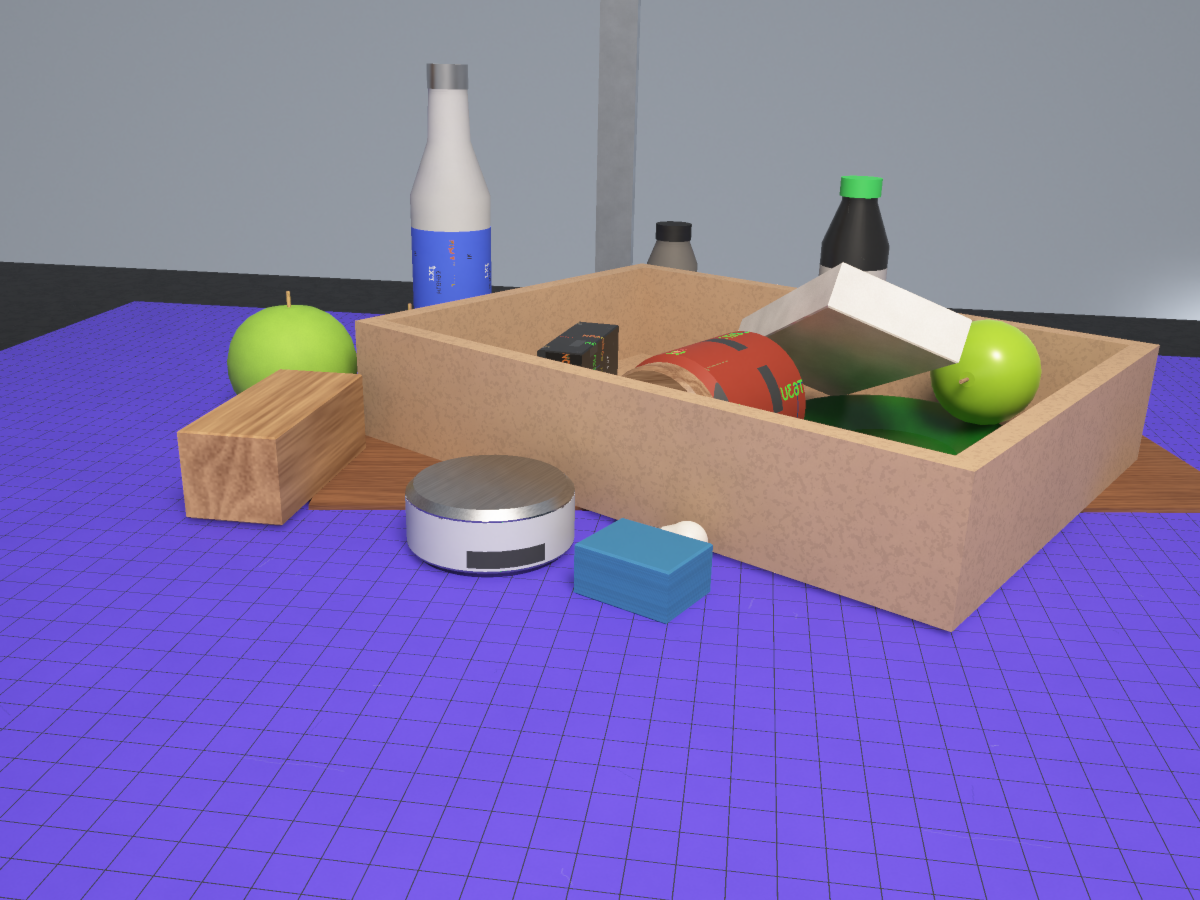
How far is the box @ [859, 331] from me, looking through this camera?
The box @ [859, 331] is at a depth of 61.3 cm.

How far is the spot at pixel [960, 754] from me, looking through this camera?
The spot at pixel [960, 754] is at a depth of 39.8 cm.

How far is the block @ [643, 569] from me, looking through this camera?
The block @ [643, 569] is at a depth of 48.3 cm.

